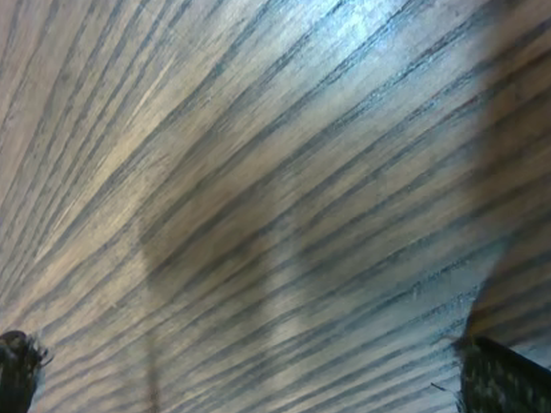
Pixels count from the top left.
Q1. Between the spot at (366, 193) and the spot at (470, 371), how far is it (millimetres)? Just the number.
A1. 44

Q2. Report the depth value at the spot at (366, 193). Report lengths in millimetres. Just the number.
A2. 96

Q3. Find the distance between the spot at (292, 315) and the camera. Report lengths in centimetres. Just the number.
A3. 11.7

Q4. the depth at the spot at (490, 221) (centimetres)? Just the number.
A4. 8.9

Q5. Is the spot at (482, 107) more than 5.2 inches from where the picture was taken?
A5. no

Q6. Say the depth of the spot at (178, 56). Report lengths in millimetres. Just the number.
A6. 97

